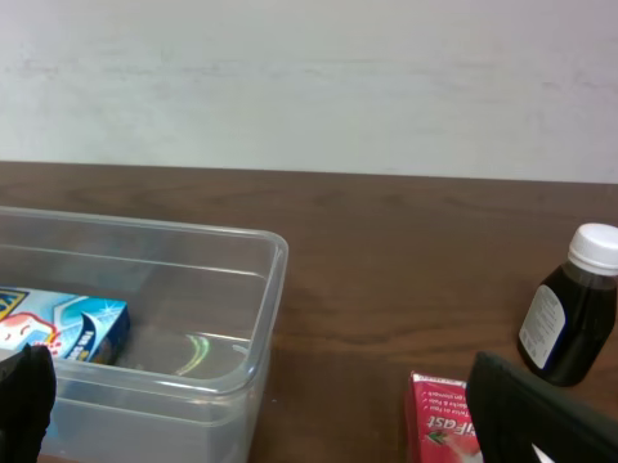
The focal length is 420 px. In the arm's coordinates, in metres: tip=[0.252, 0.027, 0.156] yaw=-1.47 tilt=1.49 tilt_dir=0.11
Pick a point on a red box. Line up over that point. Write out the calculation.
Red box: at (444, 418)
Spot straight below the gripper: below the image
Gap right in the image ≈ 0.095 m
Gap up in the image ≈ 0.086 m
Image right, in the arm's axes = (cos(yaw), sin(yaw)) = (cos(-1.47), sin(-1.47)) = (0.101, -0.995)
Image up, in the arm's axes = (-sin(yaw), cos(yaw)) = (0.995, 0.101)
Move = gap right × image right + gap up × image up = 0.095 × (0.101, -0.995) + 0.086 × (0.995, 0.101) = (0.095, -0.086) m
Target = tip + move = (0.252, 0.027) + (0.095, -0.086) = (0.347, -0.059) m
Length of the move = √(0.095² + (-0.086)²) = 0.128 m
Lined up before moving (within 0.02 m)? 0.128 ≥ 0.02, so no
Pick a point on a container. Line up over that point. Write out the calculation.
Container: at (240, 296)
Spot straight below the gripper: below the image
Gap right in the image ≈ -0.023 m
Gap up in the image ≈ 0.176 m
Image right, in the arm's axes = (cos(yaw), sin(yaw)) = (cos(-1.47), sin(-1.47)) = (0.101, -0.995)
Image up, in the arm's axes = (-sin(yaw), cos(yaw)) = (0.995, 0.101)
Move = gap right × image right + gap up × image up = -0.023 × (0.101, -0.995) + 0.176 × (0.995, 0.101) = (0.173, 0.041) m
Target = tip + move = (0.252, 0.027) + (0.173, 0.041) = (0.425, 0.068) m
Length of the move = √(0.173² + 0.041²) = 0.178 m
Lined up before moving (within 0.02 m)? 0.178 ≥ 0.02, so no
